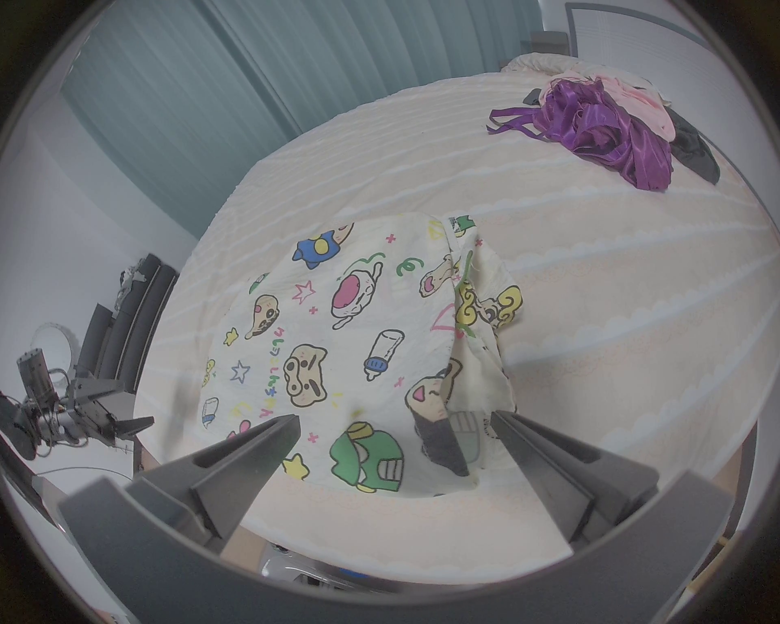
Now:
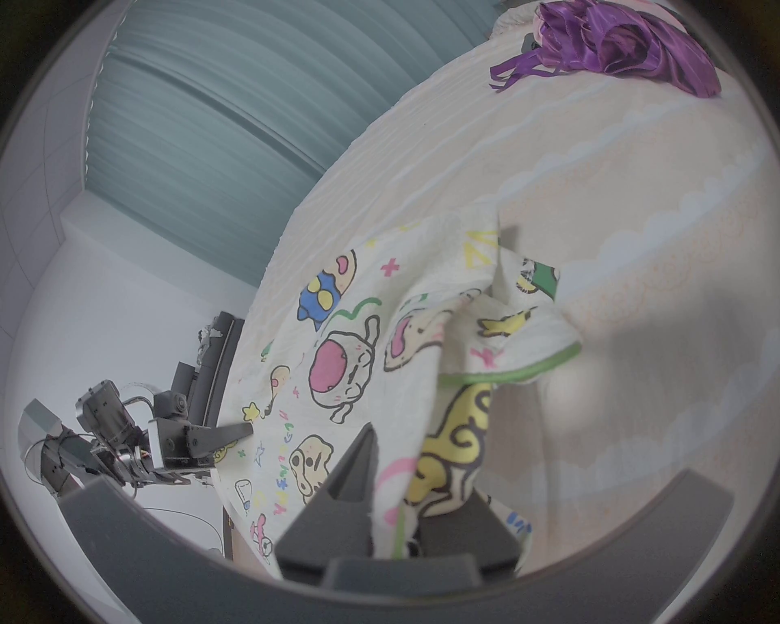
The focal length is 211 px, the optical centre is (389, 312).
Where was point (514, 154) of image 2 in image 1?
[485, 190]
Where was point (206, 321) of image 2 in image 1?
[131, 261]
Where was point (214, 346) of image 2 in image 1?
[136, 291]
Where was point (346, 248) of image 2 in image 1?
[339, 214]
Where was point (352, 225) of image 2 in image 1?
[343, 196]
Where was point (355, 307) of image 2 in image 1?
[370, 256]
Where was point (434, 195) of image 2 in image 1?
[423, 197]
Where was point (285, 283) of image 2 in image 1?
[252, 231]
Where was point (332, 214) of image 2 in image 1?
[317, 180]
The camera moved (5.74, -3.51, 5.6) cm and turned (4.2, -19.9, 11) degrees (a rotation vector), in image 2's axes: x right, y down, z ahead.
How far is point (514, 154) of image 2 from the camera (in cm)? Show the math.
Same point in image 1: (485, 190)
Lens distortion: too large to triangulate
Estimated depth ≈ 12.1 cm
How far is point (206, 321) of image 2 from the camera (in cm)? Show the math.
Same point in image 1: (131, 261)
Lens distortion: too large to triangulate
Estimated depth ≈ 187.0 cm
